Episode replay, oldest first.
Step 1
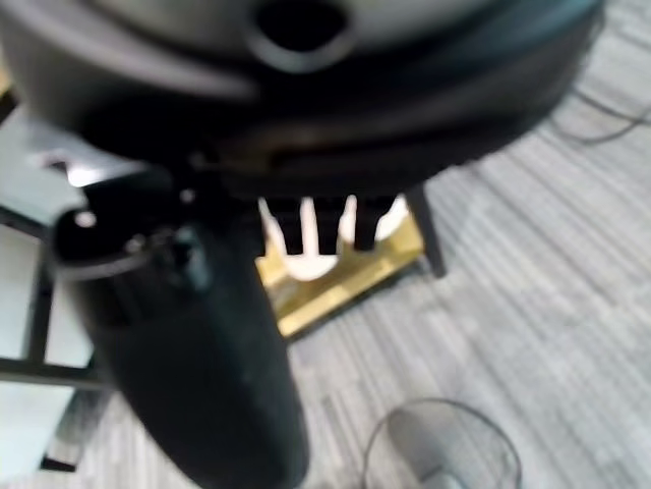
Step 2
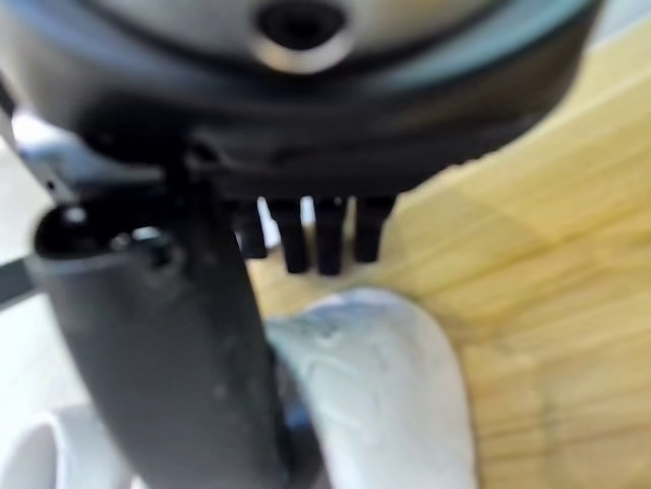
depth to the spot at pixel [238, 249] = 6.8 cm
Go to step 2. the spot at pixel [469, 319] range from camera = 14.8 cm
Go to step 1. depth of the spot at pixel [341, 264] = 60.7 cm
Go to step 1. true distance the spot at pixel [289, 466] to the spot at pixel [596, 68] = 88.4 cm
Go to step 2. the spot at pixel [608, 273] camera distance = 12.1 cm
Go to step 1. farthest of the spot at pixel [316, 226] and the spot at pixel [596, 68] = the spot at pixel [596, 68]
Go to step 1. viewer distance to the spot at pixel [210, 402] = 6.4 cm
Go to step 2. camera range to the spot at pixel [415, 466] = 9.9 cm
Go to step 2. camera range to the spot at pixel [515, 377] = 12.1 cm
